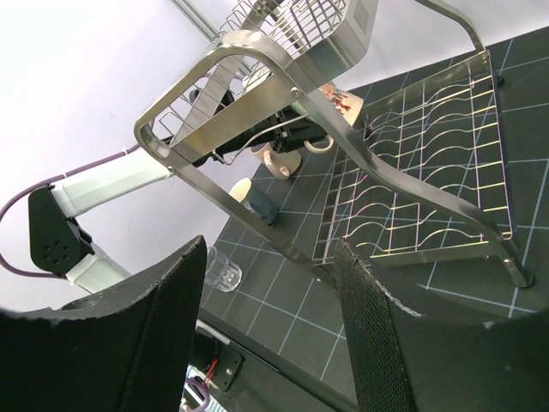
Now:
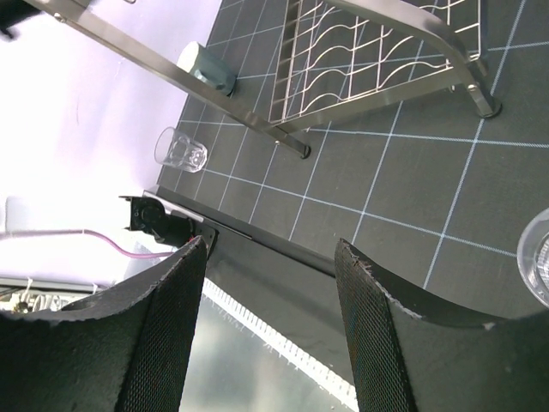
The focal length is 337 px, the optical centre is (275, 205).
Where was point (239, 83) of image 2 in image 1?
[281, 216]
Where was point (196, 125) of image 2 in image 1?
[233, 247]
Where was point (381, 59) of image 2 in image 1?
[416, 218]
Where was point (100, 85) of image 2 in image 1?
[156, 201]
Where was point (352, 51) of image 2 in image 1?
[392, 209]
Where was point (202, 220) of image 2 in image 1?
[227, 342]
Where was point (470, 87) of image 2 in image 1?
[505, 261]
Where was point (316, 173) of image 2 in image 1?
hidden
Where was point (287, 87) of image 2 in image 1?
[330, 230]
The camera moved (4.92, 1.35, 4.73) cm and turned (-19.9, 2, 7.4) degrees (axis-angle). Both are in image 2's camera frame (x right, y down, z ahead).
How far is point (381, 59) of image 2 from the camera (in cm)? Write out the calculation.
Match in image 1: (416, 218)
Lens distortion: small
Without the rotation = (416, 218) rotated by (19.9, -2, -7.4) degrees = (403, 80)
Disparity in x = 403 - 381 = 22 px
Pixels from centre = 403 - 275 = 128 px
Depth = (focal length × move right - pixels from centre × move ahead) / disparity = (337 × 4.92 - 128 × 4.73) / 22 = (1658.04 - 605.44) / 22 = 1052.6 / 22 = 47.8 cm
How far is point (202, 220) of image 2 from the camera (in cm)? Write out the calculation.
Match in image 1: (227, 342)
Lens distortion: small
Without the rotation = (227, 342) rotated by (19.9, -2, -7.4) degrees = (229, 224)
Disparity in x = 229 - 202 = 27 px
Pixels from centre = 229 - 275 = -46 px
Depth = (focal length × move right - pixels from centre × move ahead) / disparity = (337 × 4.92 - (-46) × 4.73) / 27 = (1658.04 - (-217.58)) / 27 = 1875.62 / 27 = 69.5 cm
